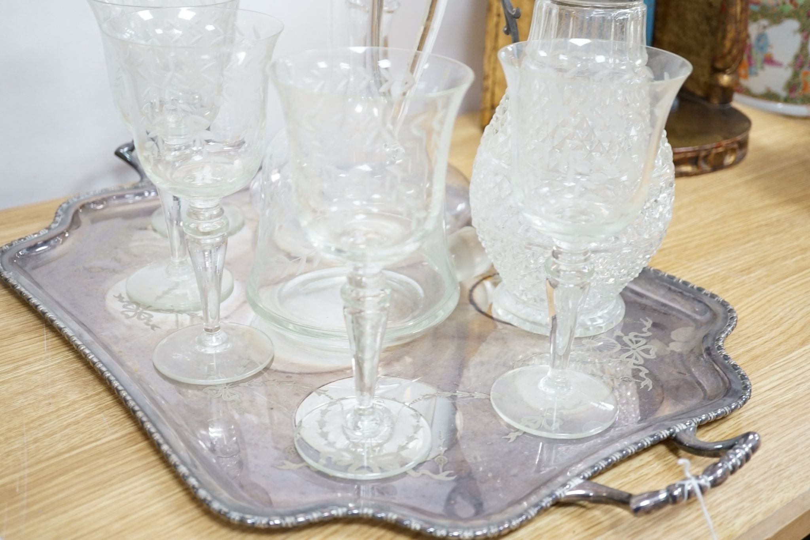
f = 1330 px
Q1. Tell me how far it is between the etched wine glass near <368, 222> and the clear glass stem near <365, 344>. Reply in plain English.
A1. approx 0.050 m

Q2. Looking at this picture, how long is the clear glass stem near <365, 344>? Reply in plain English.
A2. That's around 0.068 m.

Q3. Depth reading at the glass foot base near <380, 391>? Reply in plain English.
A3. Close to 0.608 m.

